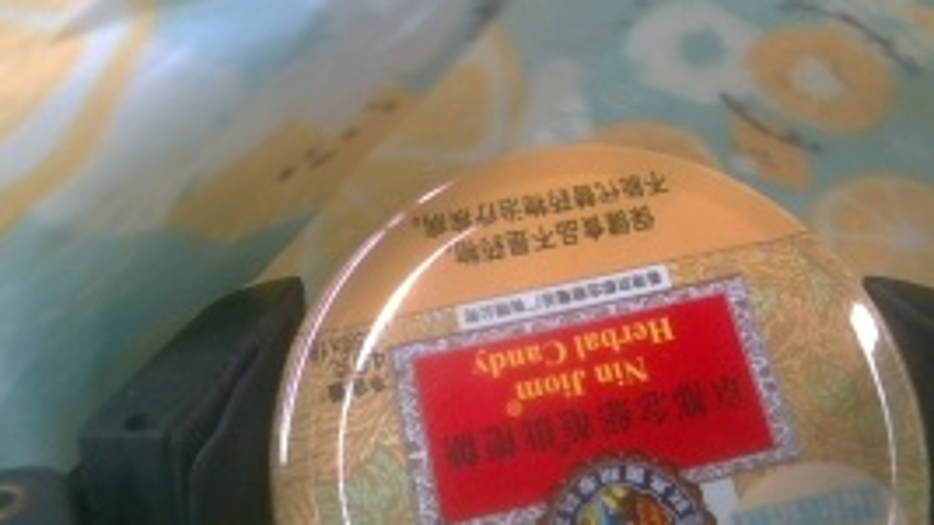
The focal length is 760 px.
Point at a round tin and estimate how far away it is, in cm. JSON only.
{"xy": [603, 477], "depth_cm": 6.3}
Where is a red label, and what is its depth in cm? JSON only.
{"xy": [627, 383], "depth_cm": 6.6}
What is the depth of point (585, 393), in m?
0.066
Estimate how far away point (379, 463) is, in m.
0.064
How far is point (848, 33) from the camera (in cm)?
22.8
